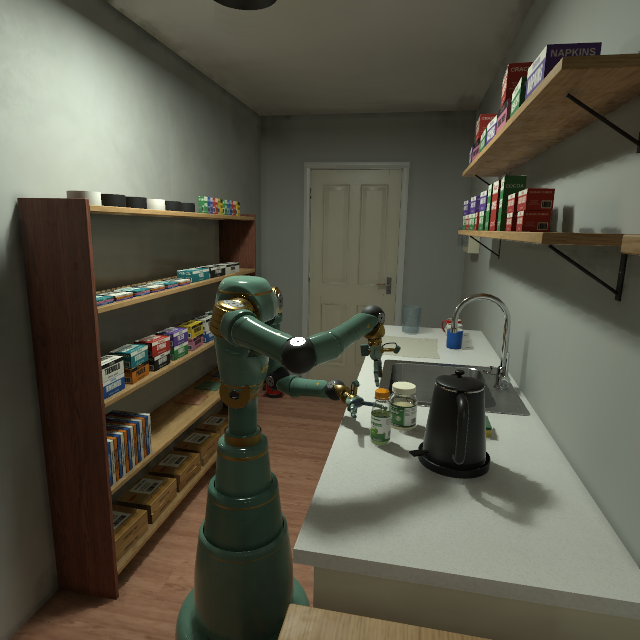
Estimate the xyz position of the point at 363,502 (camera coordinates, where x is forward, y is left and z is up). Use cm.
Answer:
(101.1, -9.6, -40.1)

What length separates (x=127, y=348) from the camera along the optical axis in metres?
1.965

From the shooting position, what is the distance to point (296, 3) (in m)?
1.976

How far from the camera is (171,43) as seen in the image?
244.2 centimetres

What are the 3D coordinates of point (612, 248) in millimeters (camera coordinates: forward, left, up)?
(1023, -651, 159)

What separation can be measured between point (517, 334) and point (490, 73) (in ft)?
6.038

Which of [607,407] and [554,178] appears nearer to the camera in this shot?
[607,407]

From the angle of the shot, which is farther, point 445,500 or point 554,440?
point 554,440

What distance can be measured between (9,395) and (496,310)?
2.138m

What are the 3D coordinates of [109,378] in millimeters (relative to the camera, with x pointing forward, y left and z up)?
(1774, 811, -226)

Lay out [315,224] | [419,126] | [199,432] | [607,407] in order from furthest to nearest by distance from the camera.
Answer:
[315,224]
[419,126]
[199,432]
[607,407]

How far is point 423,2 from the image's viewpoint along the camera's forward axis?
76.52 inches

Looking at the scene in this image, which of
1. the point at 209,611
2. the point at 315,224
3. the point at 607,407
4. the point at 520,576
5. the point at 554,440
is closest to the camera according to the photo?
the point at 520,576

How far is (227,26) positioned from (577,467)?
2.348 m

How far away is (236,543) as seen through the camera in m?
1.449

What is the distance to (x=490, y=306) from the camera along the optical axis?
251.4cm

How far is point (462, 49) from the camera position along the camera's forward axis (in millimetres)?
2441

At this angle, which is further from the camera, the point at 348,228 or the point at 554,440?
the point at 348,228

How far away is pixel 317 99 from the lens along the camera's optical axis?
11.334ft

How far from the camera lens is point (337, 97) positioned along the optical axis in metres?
3.390

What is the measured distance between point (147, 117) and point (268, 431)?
87.07 inches

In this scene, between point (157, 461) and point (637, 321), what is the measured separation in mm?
2472

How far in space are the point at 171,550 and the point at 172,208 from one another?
1612 millimetres
